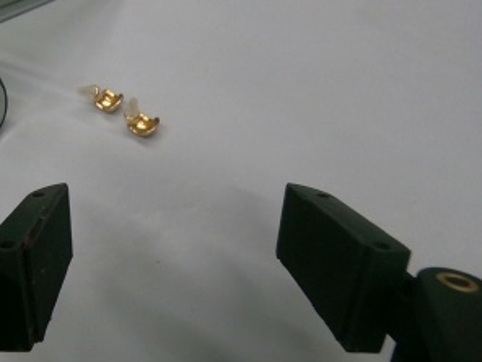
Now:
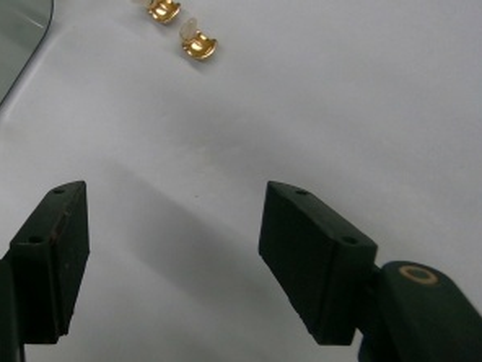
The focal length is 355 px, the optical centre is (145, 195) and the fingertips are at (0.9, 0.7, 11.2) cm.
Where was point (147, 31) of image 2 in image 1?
[95, 120]
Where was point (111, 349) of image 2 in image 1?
out of view
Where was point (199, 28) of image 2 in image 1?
[141, 110]
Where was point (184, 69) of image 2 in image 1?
[132, 146]
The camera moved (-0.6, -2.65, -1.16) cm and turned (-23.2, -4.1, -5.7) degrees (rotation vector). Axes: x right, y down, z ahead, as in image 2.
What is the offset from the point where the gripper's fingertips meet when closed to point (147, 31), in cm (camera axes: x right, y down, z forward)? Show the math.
Match in image 1: (95, 120)
Lens distortion: small
With the camera's turn undone = (95, 120) rotated by (23.2, 4.1, 5.7) degrees = (131, -58)
Parallax in y = -58 - 31 = -89 px
Pixels from centre = -58 - 195 = -253 px
Depth = (focal length * move down - pixels from centre * move ahead) / parallax = (355 * (-2.65) - (-253) * (-1.16)) / (-89) = (-940.75 - 293.48) / (-89) = -1234.23 / (-89) = 13.9 cm
Right of the camera = (x - centre x) * depth / focal length = (147 - 145) * 13.9 / 355 = 0.1 cm
Down from the camera = (y - centre y) * depth / focal length = (31 - 195) * 13.9 / 355 = -6.4 cm
Offset = (right, down, depth) - fingertips = (0.1, -6.4, 13.9) - (0.9, 0.7, 11.2) = (-0.8, -7.1, 2.7) cm
Is that point where the fingertips would close? no
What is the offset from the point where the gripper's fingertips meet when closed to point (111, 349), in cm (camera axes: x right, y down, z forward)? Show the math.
Match in image 1: out of view, so can't triangulate
Estimated depth ≈ 12.9 cm
Right of the camera = (x - centre x) * depth / focal length = (111 - 145) * 12.9 / 355 = -1.2 cm
Down from the camera = (y - centre y) * depth / focal length = (349 - 195) * 12.9 / 355 = 5.6 cm
Offset = (right, down, depth) - fingertips = (-1.2, 5.6, 12.9) - (0.9, 0.7, 11.2) = (-2.1, 4.9, 1.7) cm
Is that point where the fingertips would close? no
